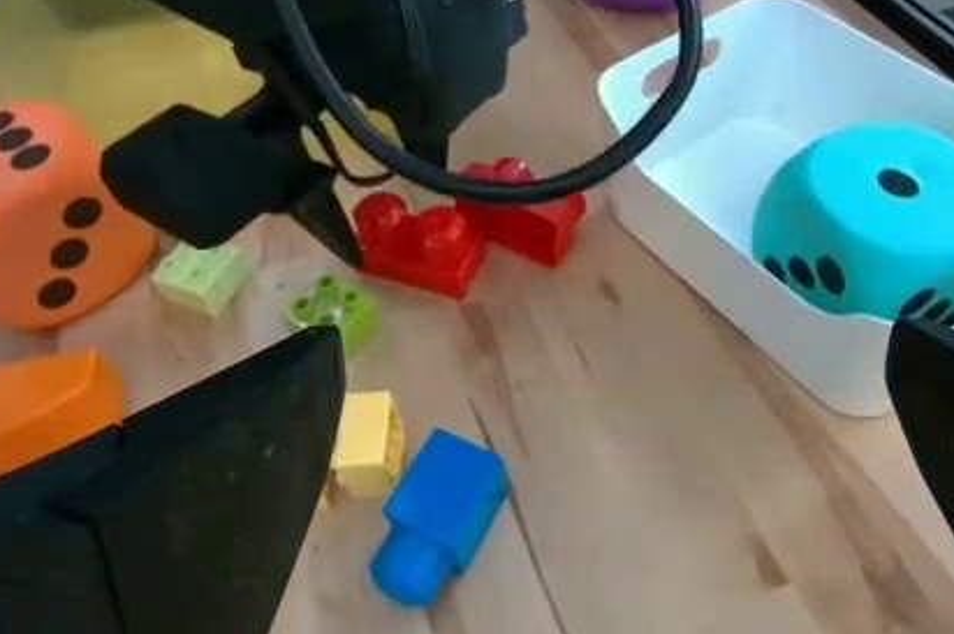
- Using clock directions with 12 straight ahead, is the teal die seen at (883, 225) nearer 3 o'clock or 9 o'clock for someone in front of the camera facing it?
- 9 o'clock
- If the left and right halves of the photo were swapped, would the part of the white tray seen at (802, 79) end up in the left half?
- Yes
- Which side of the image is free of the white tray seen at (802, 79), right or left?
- Left
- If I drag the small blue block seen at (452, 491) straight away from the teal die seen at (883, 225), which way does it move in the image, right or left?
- Left
